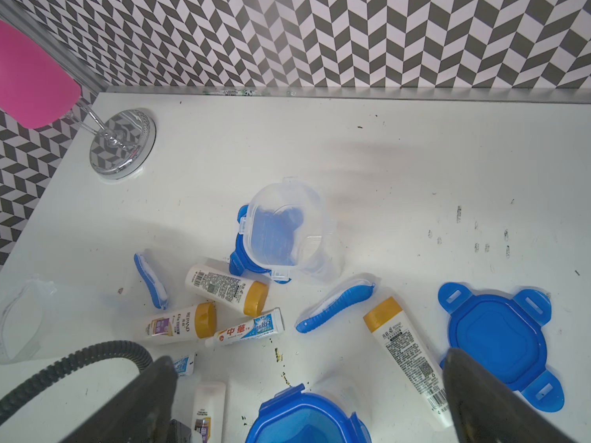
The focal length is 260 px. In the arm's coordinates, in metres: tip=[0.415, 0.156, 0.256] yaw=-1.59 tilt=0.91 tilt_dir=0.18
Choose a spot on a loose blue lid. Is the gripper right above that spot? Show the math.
Loose blue lid: pixel (500, 339)
Where the gripper would land: (347, 353)
Offset right in the image ~ 0.156 m
Offset up in the image ~ 0.014 m
Image right, in the arm's axes = (cos(yaw), sin(yaw)) = (cos(-1.59), sin(-1.59)) = (-0.019, -1.000)
Image up, in the arm's axes = (-sin(yaw), cos(yaw)) = (1.000, -0.019)
Move = offset right * image right + offset up * image up = 0.156 * (-0.019, -1.000) + 0.014 * (1.000, -0.019) = (0.011, -0.156) m
Goal = tip + move = (0.415, 0.156) + (0.011, -0.156) = (0.426, 0.000) m
Distance to move = sqrt(0.011**2 + (-0.156)**2) = 0.156 m
Lined up (within 0.02 m)? 0.156 >= 0.02, so no
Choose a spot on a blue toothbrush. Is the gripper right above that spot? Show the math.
Blue toothbrush: pixel (334, 306)
Where the gripper would land: (347, 353)
Offset right in the image ~ -0.010 m
Offset up in the image ~ 0.048 m
Image right, in the arm's axes = (cos(yaw), sin(yaw)) = (cos(-1.59), sin(-1.59)) = (-0.019, -1.000)
Image up, in the arm's axes = (-sin(yaw), cos(yaw)) = (1.000, -0.019)
Move = offset right * image right + offset up * image up = -0.010 * (-0.019, -1.000) + 0.048 * (1.000, -0.019) = (0.048, 0.009) m
Goal = tip + move = (0.415, 0.156) + (0.048, 0.009) = (0.463, 0.165) m
Distance to move = sqrt(0.048**2 + 0.009**2) = 0.049 m
Lined up (within 0.02 m)? 0.049 >= 0.02, so no
